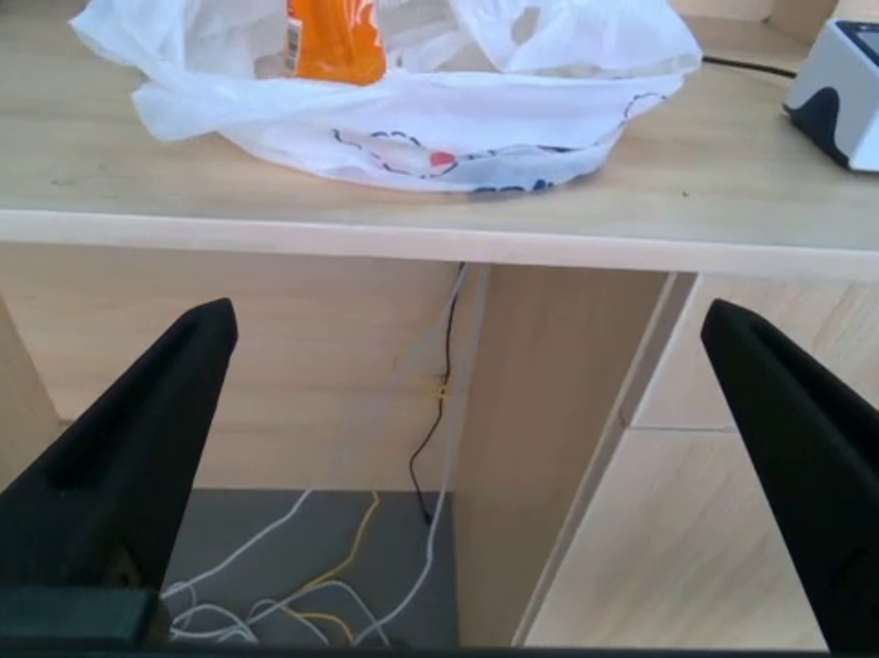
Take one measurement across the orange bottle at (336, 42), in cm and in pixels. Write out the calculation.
True size ≈ 5.6 cm
Edges: (289, 42), (379, 42)
Size in pixels = 379 - 289 = 90 px
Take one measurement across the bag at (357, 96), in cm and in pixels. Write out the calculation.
True size ≈ 29.8 cm
Edges: (133, 96), (668, 96)
Size in pixels = 668 - 133 = 535 px
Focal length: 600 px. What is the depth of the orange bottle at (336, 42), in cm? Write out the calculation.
Depth = focal length · true size / size in pixels = 600 · 5.6 / 90 = 37.3 cm
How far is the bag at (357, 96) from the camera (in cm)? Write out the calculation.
Depth = focal length · true size / size in pixels = 600 · 29.8 / 535 = 33.4 cm
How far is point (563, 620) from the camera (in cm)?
61.5
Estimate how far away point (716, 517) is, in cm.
51.1
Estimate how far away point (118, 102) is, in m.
0.39
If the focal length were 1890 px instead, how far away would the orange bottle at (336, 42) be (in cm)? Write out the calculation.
Depth = focal length · true size / size in pixels = 1890 · 5.6 / 90 = 117.6 cm
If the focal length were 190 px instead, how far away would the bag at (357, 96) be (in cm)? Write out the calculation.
Depth = focal length · true size / size in pixels = 190 · 29.8 / 535 = 10.6 cm
